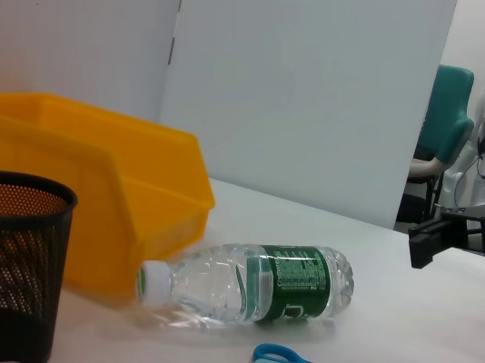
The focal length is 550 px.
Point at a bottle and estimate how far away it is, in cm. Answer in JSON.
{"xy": [229, 283], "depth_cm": 41.4}
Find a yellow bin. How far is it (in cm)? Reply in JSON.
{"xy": [135, 174], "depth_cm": 54.6}
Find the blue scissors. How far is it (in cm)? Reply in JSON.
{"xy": [267, 349], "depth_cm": 40.2}
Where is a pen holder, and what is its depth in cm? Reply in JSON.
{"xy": [23, 204], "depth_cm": 36.0}
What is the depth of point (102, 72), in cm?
70.0
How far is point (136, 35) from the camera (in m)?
0.76
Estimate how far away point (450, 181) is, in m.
2.27
